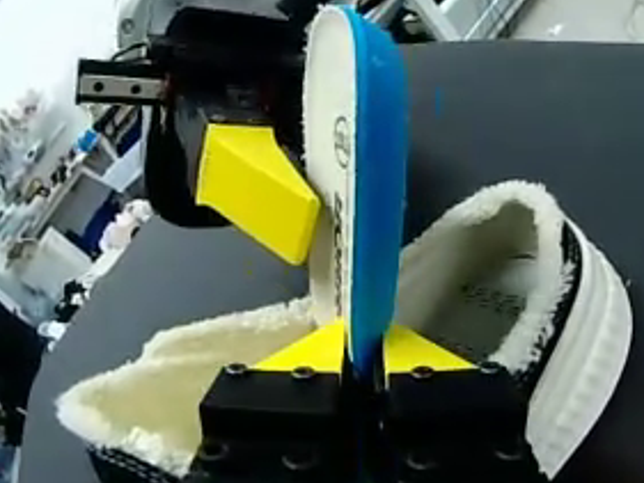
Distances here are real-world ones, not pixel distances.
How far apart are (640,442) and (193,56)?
206 millimetres

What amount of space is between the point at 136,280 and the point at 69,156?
4.073 m

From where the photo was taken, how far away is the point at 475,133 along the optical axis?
253 mm

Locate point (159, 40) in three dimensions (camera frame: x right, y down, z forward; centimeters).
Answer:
(-6.7, -7.7, 17.4)

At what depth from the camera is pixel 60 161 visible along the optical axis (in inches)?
159.45

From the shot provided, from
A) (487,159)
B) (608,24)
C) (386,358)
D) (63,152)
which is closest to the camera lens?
(386,358)

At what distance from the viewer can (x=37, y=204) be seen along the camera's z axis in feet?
12.506

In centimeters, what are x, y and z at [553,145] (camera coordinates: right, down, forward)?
(10.8, -4.2, 20.4)

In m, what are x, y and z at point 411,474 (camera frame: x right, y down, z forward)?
(0.014, 0.039, 0.073)

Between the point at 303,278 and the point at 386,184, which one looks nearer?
the point at 386,184

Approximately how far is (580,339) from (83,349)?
589mm

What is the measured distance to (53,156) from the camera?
13.221 ft

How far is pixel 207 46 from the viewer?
180 millimetres

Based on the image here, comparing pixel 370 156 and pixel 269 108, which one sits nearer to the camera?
pixel 370 156

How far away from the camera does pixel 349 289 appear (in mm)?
107

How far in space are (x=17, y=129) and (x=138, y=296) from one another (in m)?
4.371

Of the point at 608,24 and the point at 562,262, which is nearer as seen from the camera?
the point at 562,262

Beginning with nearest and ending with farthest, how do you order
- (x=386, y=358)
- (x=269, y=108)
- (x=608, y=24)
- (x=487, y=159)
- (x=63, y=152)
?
(x=386, y=358) < (x=269, y=108) < (x=487, y=159) < (x=608, y=24) < (x=63, y=152)

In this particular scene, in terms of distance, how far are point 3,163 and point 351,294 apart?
488.0 centimetres

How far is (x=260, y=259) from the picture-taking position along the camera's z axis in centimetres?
35.3

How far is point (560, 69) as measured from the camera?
22.6 cm

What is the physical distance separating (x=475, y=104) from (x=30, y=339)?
10.141 ft

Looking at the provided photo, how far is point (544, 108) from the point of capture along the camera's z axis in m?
0.222
